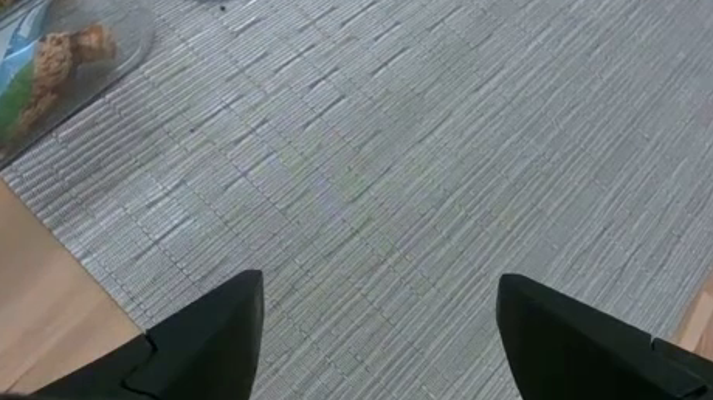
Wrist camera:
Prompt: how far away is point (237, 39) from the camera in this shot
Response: Roughly 309 mm.

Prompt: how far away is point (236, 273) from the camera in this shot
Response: Roughly 260 mm.

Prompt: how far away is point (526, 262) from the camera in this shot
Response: Roughly 295 mm.

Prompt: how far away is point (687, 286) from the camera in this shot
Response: Roughly 312 mm.

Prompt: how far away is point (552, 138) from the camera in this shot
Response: Roughly 330 mm.

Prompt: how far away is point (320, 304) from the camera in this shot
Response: Roughly 263 mm.

